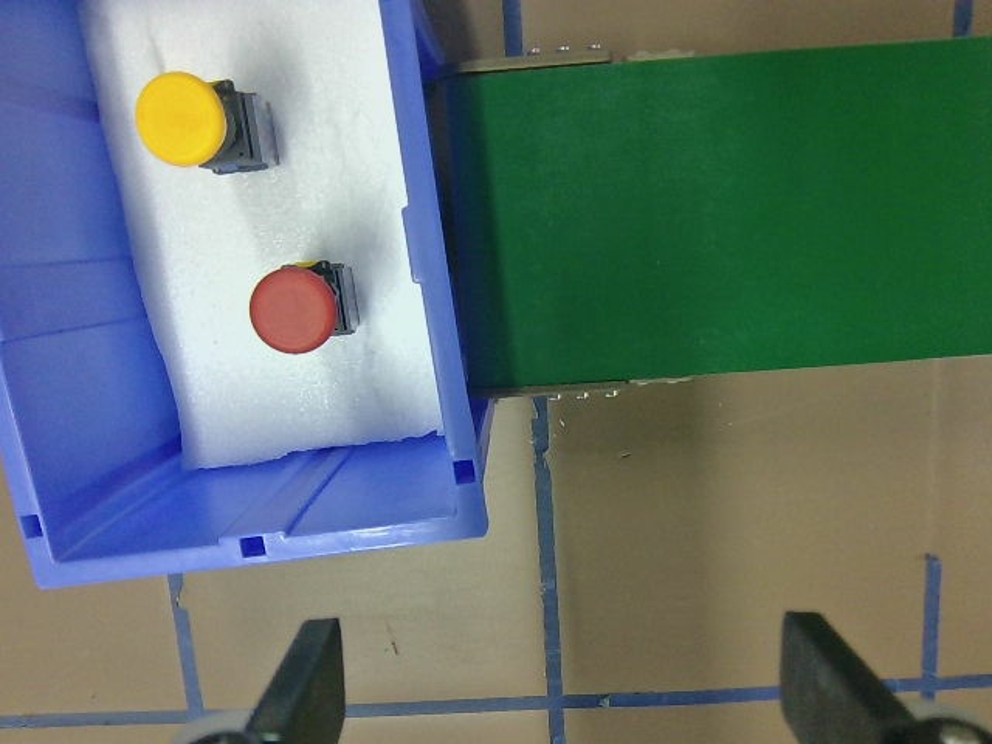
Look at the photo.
Query: Which side of the photo is the blue plastic bin seen at (109, 507) not on, right or left?
Result: right
Query: Which of the image's two halves, left or right, should you print if you want the part of the blue plastic bin seen at (109, 507) in the print?
Result: left
